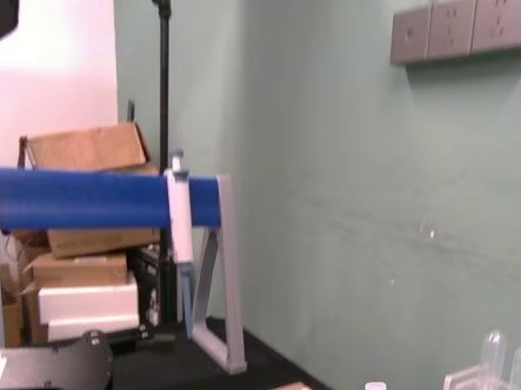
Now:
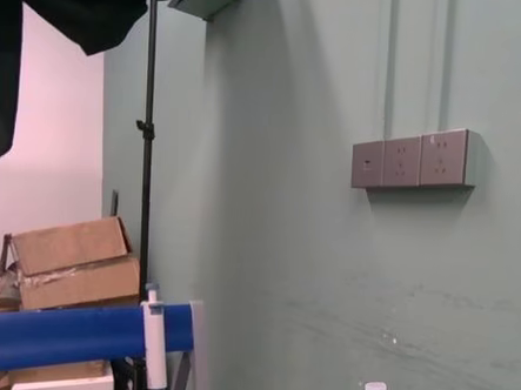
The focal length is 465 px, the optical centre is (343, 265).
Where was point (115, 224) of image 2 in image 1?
[133, 131]
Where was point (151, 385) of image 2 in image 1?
[177, 259]
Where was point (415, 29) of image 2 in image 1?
out of view
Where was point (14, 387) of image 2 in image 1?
[41, 291]
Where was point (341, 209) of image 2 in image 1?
[376, 94]
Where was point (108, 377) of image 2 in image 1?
[132, 286]
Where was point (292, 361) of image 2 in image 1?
[319, 262]
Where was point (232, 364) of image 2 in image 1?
[256, 270]
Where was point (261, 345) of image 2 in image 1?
[286, 249]
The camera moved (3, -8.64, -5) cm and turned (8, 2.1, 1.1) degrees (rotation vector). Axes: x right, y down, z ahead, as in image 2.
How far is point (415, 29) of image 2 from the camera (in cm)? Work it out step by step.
Same point in image 1: out of view, so can't triangulate
Depth by eye ≈ 82.9 cm
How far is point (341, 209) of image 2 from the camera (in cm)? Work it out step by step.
Same point in image 1: (376, 94)
Lens distortion: small
Without the rotation = (376, 94) rotated by (-8, -2.1, -1.1) degrees = (355, 164)
Shift in y = 164 - 209 = -45 px
Pixels from centre = 164 - 265 = -101 px
Depth = (focal length × move down - pixels from centre × move ahead) / shift = (465 × (-8.64) - (-101) × (-5)) / (-45) = (-4017.6 - 505) / (-45) = -4522.6 / (-45) = 100.5 cm
